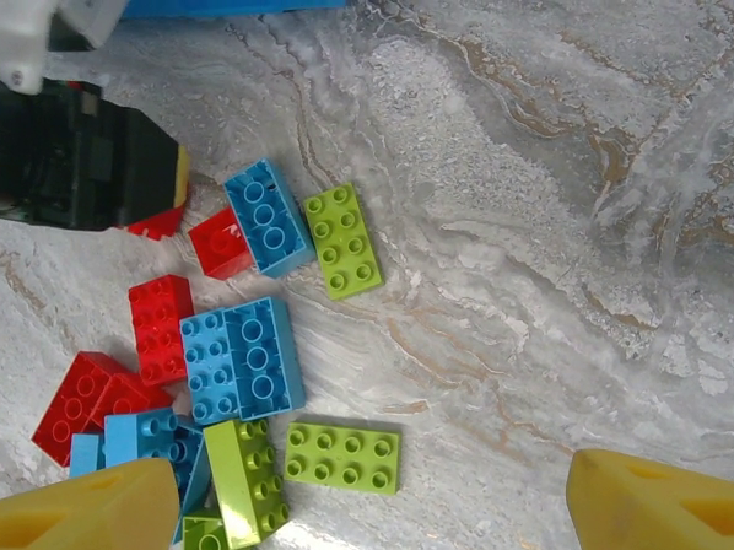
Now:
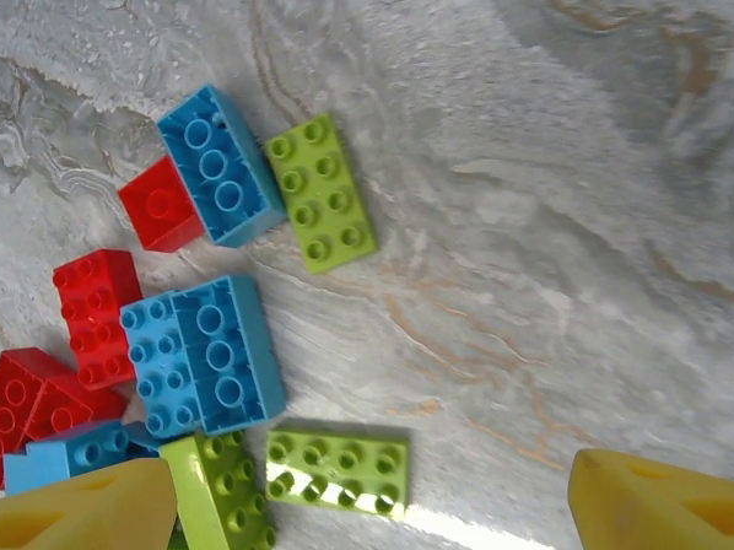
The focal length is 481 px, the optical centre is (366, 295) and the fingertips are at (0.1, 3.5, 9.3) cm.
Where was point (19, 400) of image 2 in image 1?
[87, 392]
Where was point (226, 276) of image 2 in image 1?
[267, 297]
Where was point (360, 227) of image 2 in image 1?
[371, 265]
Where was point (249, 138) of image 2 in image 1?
[291, 197]
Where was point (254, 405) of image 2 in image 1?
[282, 398]
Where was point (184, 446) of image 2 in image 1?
[224, 428]
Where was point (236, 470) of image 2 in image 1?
[262, 453]
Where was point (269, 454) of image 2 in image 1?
[289, 441]
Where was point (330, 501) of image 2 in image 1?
[336, 479]
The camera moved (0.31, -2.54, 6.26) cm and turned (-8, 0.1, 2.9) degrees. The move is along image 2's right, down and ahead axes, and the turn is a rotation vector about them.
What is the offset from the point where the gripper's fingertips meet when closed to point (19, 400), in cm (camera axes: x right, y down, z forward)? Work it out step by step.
Same point in image 1: (87, 392)
Lens distortion: small
With the camera's turn undone = (87, 392) rotated by (8, -0.1, -2.9) degrees = (95, 337)
Shift in x = 95 - 19 = 76 px
Pixels from centre = 95 - 366 = -271 px
Depth = (focal length · move right - pixels from centre · move ahead) / shift = (481 · 0.31 - (-271) · 6.26) / 76 = (149.11 - (-1696.46)) / 76 = 1845.57 / 76 = 24.3 cm
Right of the camera ≈ -17.8 cm
Down from the camera ≈ 5.4 cm
Offset = (right, down, depth) - fingertips = (-17.8, 5.4, 24.3) - (0.1, 3.5, 9.3) = (-17.9, 1.9, 15.0) cm
Is that point where the fingertips would close? no
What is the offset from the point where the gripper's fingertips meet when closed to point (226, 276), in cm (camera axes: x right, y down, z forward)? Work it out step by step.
Same point in image 1: (267, 297)
Lens distortion: small
With the camera's turn undone = (267, 297) rotated by (8, -0.1, -2.9) degrees = (264, 235)
Shift in y = 235 - 276 = -41 px
Pixels from centre = 235 - 295 = -60 px
Depth = (focal length · move down - pixels from centre · move ahead) / shift = (481 · (-2.54) - (-60) · 6.26) / (-41) = (-1221.74 - (-375.6)) / (-41) = -846.14 / (-41) = 20.6 cm
Right of the camera = (x - centre x) · depth / focal length = (226 - 366) · 20.6 / 481 = -6.0 cm
Down from the camera = (y - centre y) · depth / focal length = (276 - 295) · 20.6 / 481 = -0.8 cm
Offset = (right, down, depth) - fingertips = (-6.0, -0.8, 20.6) - (0.1, 3.5, 9.3) = (-6.1, -4.3, 11.3) cm
Is that point where the fingertips would close? no
